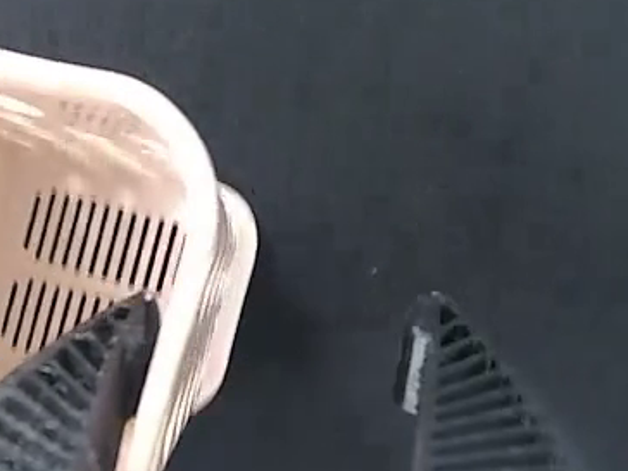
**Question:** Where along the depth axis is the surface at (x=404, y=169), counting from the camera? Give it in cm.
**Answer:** The depth is 25.5 centimeters.

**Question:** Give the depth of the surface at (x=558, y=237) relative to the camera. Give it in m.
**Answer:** Roughly 0.257 meters.

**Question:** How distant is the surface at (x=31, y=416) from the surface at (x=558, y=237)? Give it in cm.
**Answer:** It comes to 19.5 centimeters.

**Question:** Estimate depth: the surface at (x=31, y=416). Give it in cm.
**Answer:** 10.0 centimeters or so.

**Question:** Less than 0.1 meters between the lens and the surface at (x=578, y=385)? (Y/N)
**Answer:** N.

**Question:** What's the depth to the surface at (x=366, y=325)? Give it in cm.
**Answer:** 25.0 centimeters from the camera.

